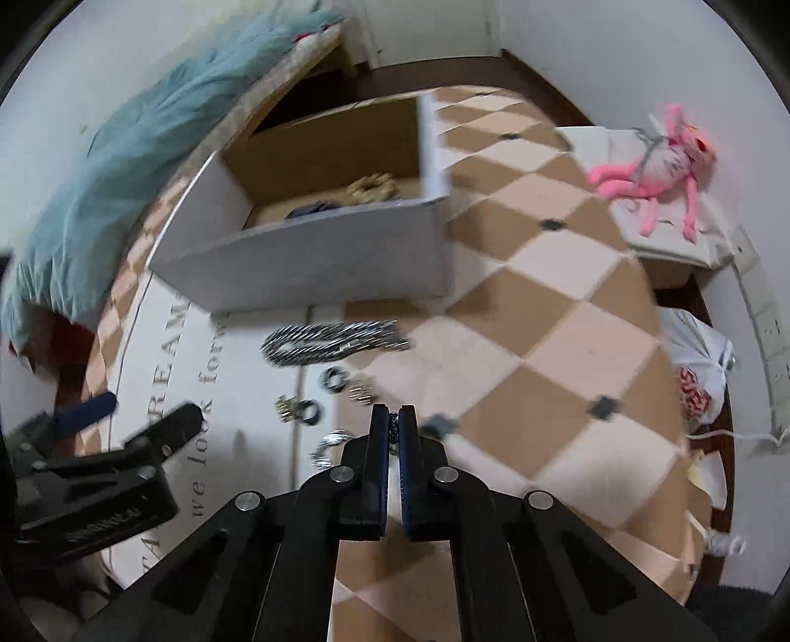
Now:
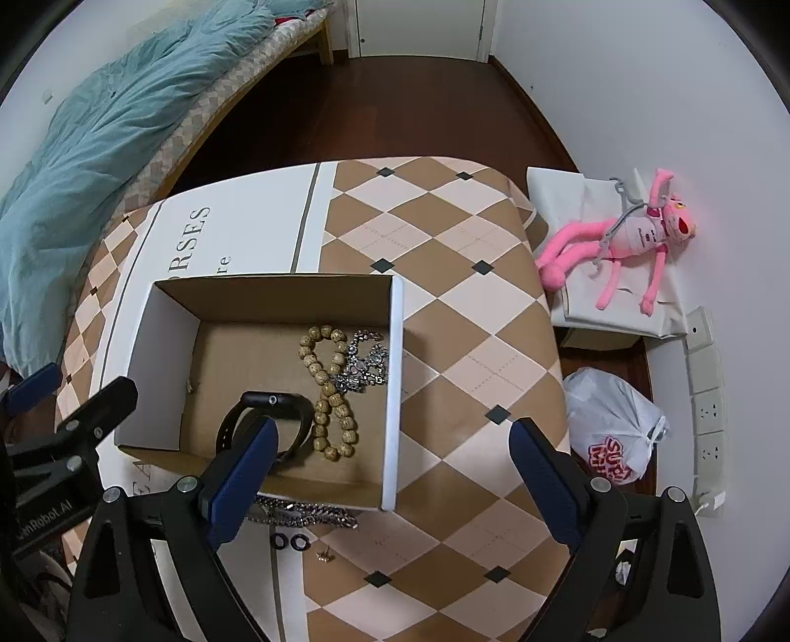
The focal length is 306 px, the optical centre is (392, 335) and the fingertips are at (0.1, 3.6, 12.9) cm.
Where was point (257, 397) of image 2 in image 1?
[302, 210]
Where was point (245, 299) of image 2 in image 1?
[294, 156]
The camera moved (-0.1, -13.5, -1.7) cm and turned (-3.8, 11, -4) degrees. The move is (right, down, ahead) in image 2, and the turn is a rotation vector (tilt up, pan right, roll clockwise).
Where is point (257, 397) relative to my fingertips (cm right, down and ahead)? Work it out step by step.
Match in image 1: (302, 210)
Lens distortion: too large to triangulate
Estimated depth ≈ 17.6 cm
Right of the camera ≈ -8.5 cm
Down from the camera ≈ 3.9 cm
From the fingertips = (right, down, depth) - fingertips = (-8.5, 3.9, 17.6) - (0.1, 3.6, 12.9) = (-8.6, 0.3, 4.7) cm
Would closing now pinch that exact spot? no
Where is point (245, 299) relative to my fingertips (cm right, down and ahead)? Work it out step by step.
Match in image 1: (294, 156)
Lens distortion: too large to triangulate
Estimated depth ≈ 19.1 cm
Right of the camera ≈ -10.1 cm
Down from the camera ≈ -2.5 cm
From the fingertips = (right, down, depth) - fingertips = (-10.1, -2.5, 19.1) - (0.1, 3.6, 12.9) = (-10.2, -6.1, 6.2) cm
Would closing now pinch that exact spot? no
